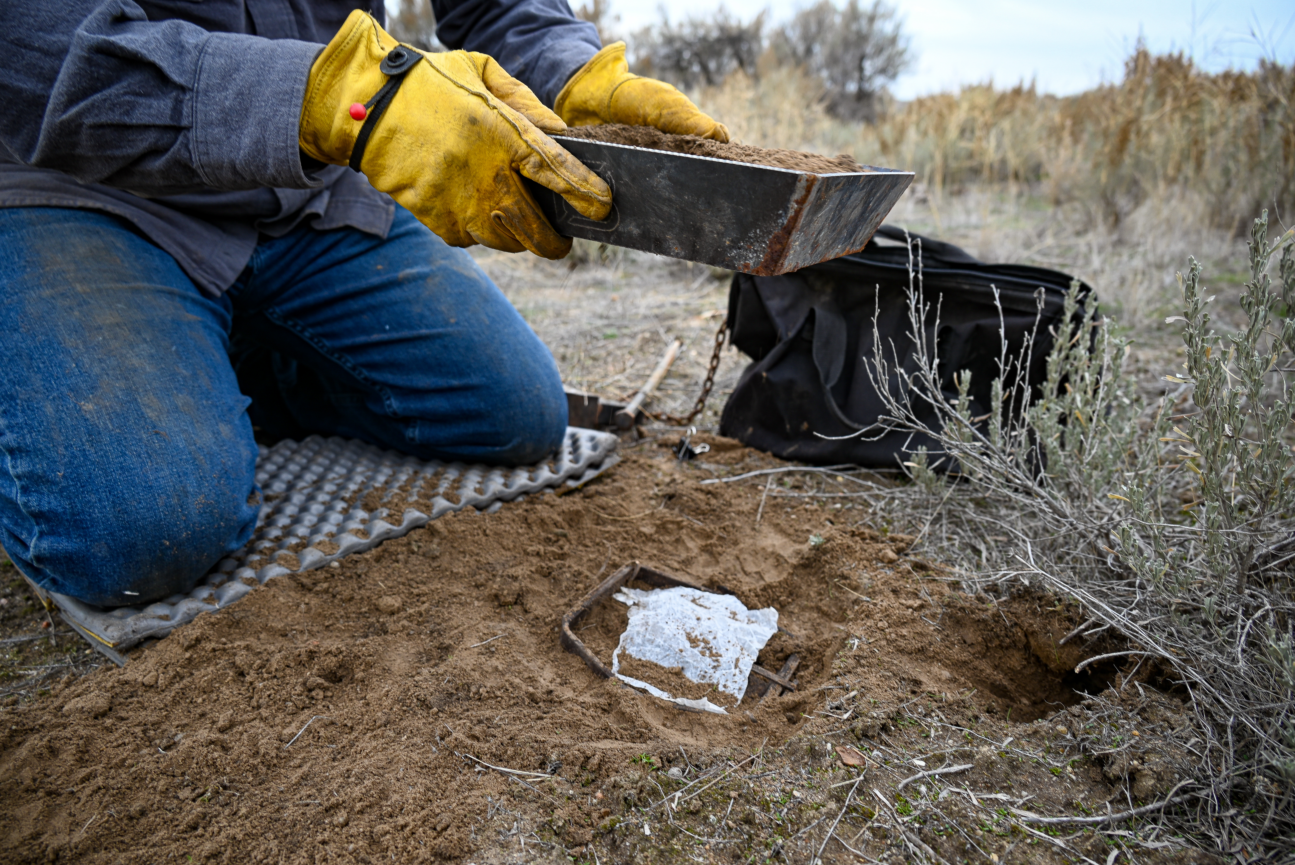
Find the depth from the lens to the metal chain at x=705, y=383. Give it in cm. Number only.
100
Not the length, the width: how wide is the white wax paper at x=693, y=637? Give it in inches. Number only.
4
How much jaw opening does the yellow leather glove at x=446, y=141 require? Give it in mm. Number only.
120
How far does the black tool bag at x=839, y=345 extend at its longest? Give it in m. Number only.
0.39
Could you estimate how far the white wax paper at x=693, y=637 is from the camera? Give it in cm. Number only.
64
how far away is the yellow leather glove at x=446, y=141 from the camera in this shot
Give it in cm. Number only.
59
